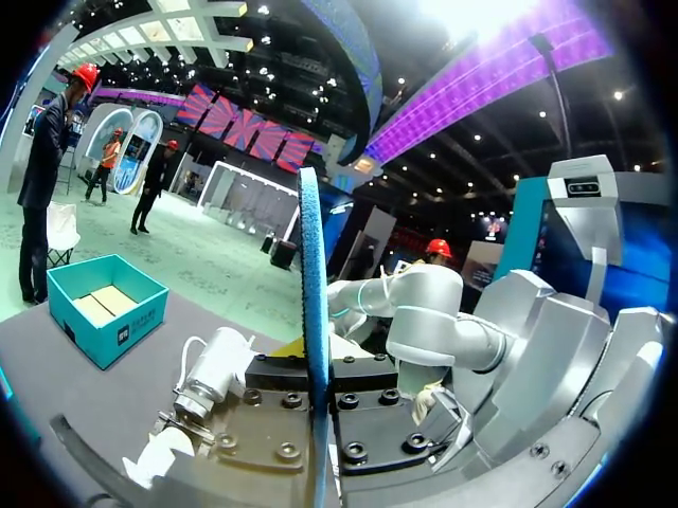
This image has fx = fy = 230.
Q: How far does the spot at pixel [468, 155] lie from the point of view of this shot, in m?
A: 5.260 metres or so.
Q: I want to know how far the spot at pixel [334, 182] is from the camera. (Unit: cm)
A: Roughly 694.6 centimetres from the viewpoint.
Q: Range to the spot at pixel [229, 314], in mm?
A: About 2418 millimetres.
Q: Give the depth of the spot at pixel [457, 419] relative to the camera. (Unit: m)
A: The camera is 0.719 metres from the spot at pixel [457, 419].
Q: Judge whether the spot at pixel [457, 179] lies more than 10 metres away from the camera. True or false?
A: false
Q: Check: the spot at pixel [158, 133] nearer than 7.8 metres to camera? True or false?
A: true
